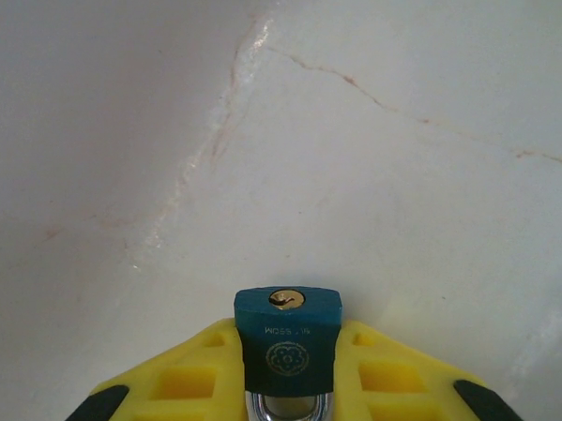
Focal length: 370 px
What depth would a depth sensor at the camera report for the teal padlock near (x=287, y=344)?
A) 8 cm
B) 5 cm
A) 8 cm
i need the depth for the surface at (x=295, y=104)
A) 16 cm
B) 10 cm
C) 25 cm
B) 10 cm
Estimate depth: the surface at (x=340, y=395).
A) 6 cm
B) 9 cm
A) 6 cm
